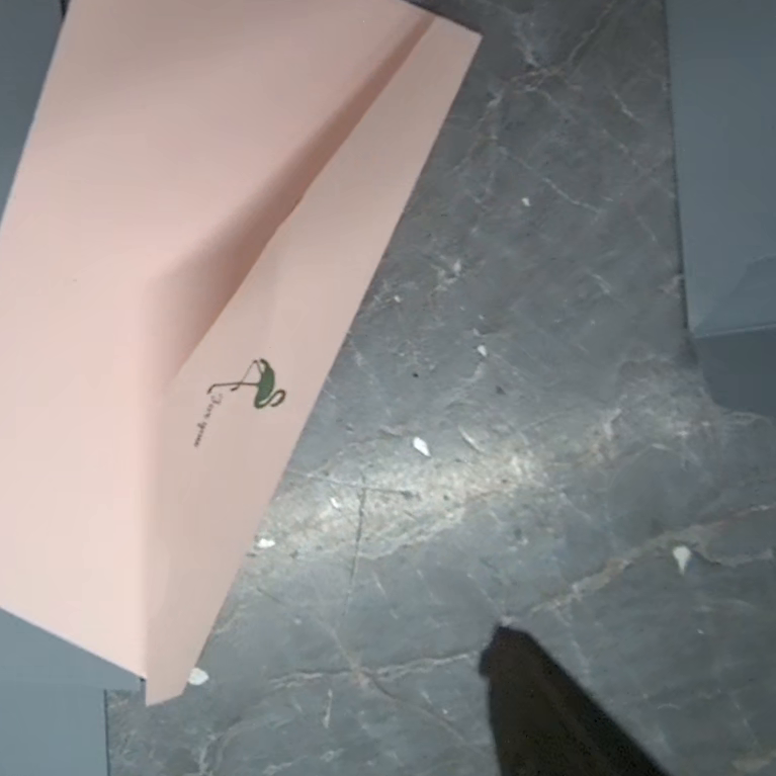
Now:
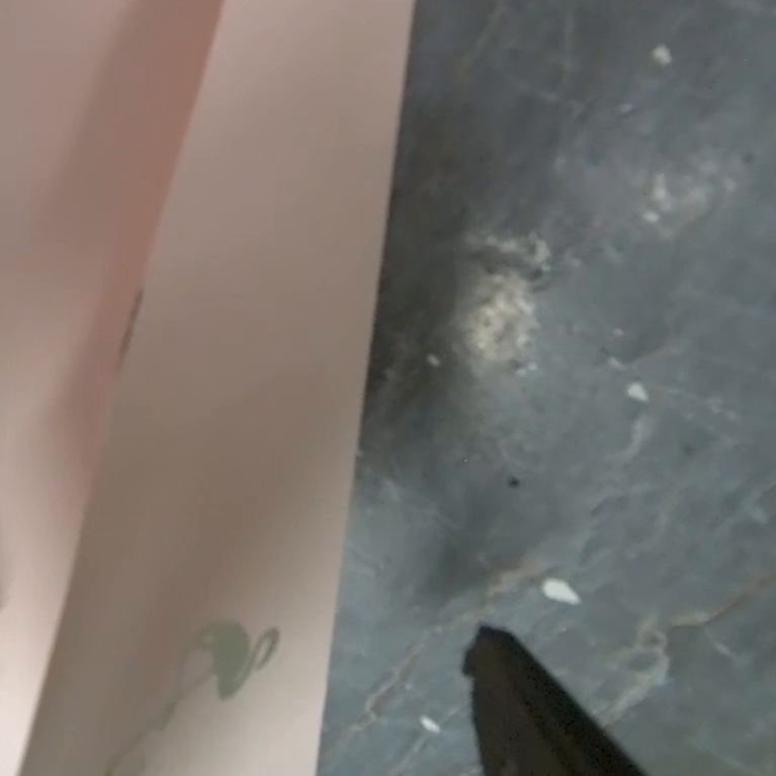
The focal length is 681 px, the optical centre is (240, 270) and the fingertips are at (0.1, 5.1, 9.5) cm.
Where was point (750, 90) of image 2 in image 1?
[558, 229]
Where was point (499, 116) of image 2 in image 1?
[454, 200]
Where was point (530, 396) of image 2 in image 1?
[435, 333]
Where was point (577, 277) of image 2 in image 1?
[469, 284]
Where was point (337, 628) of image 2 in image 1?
[308, 424]
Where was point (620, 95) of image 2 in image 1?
[506, 211]
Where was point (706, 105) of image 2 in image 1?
[539, 229]
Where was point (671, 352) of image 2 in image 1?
[501, 336]
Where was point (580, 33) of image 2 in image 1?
[495, 180]
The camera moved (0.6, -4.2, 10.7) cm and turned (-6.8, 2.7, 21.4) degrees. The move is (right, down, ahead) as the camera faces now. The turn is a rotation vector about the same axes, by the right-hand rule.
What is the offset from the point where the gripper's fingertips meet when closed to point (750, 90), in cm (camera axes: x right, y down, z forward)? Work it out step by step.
In image 1: (558, 229)
Lens distortion: small
Without the rotation = (558, 229) rotated by (6.8, -2.7, -21.4) degrees = (476, 42)
Parallax in x = 476 - 750 = -274 px
Pixels from centre = 476 - 240 = 236 px
Depth = (focal length * move right - pixels from centre * move ahead) / parallax = (681 * 0.6 - 236 * 10.7) / (-274) = (408.6 - 2525.2) / (-274) = -2116.6 / (-274) = 7.7 cm
Right of the camera = (x - centre x) * depth / focal length = (750 - 240) * 7.7 / 681 = 5.8 cm
Down from the camera = (y - centre y) * depth / focal length = (90 - 270) * 7.7 / 681 = -2.0 cm
From the fingertips = (right, down, depth) - fingertips = (5.8, -2.0, 7.7) - (0.1, 5.1, 9.5) = (5.7, -7.1, -1.8) cm
Between the fingers? no
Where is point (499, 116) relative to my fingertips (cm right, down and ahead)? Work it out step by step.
In image 1: (454, 200)
Lens distortion: small
Without the rotation = (454, 200) rotated by (6.8, -2.7, -21.4) degrees = (369, 51)
Parallax in x = 369 - 499 = -130 px
Pixels from centre = 369 - 240 = 129 px
Depth = (focal length * move right - pixels from centre * move ahead) / parallax = (681 * 0.6 - 129 * 10.7) / (-130) = (408.6 - 1380.3) / (-130) = -971.7 / (-130) = 7.5 cm
Right of the camera = (x - centre x) * depth / focal length = (499 - 240) * 7.5 / 681 = 2.9 cm
Down from the camera = (y - centre y) * depth / focal length = (116 - 270) * 7.5 / 681 = -1.7 cm
From the fingertips = (right, down, depth) - fingertips = (2.9, -1.7, 7.5) - (0.1, 5.1, 9.5) = (2.8, -6.8, -2.0) cm
Between the fingers? no
